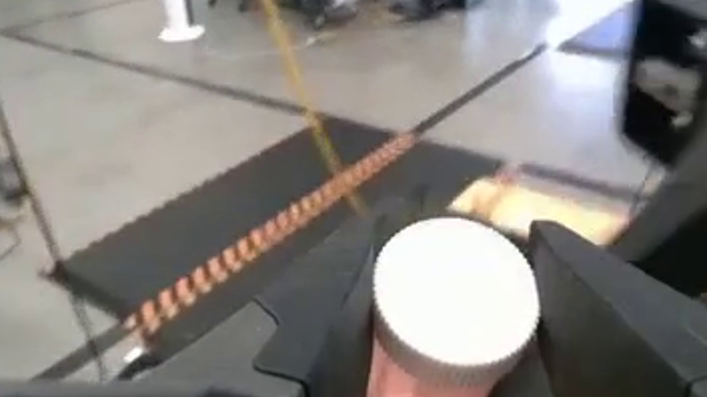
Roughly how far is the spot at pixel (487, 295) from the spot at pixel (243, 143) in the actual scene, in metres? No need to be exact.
roughly 2.7 m

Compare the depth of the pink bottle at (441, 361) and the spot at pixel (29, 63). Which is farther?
the spot at pixel (29, 63)

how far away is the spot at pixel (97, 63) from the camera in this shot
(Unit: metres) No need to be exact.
roughly 3.8 m

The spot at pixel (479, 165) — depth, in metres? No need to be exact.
roughly 2.5 m

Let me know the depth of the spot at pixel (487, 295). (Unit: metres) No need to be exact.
roughly 0.1 m

